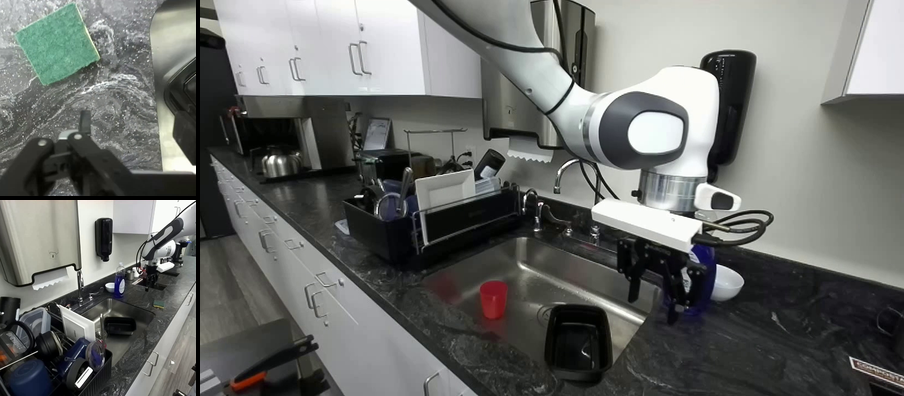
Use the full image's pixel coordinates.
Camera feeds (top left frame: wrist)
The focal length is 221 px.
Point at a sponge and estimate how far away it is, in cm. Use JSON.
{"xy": [57, 44], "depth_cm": 25.5}
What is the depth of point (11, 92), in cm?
29.2
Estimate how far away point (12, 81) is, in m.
0.287
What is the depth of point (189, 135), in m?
0.145
